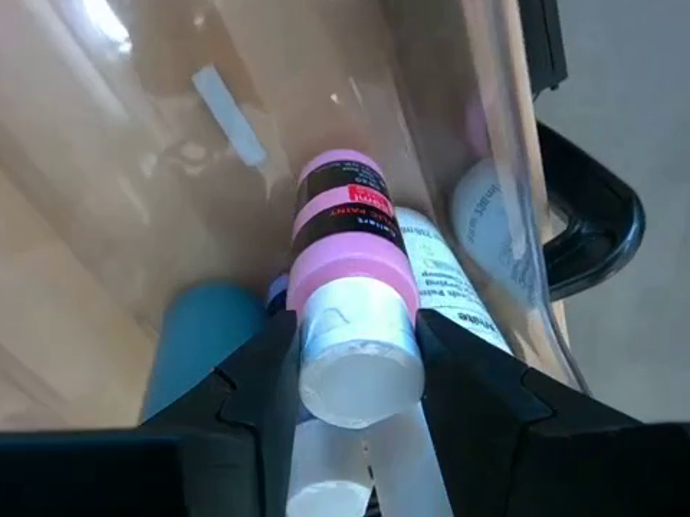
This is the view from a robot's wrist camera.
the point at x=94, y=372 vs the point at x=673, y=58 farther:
point at x=673, y=58
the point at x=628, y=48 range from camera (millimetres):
1058
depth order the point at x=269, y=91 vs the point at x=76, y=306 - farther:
point at x=76, y=306
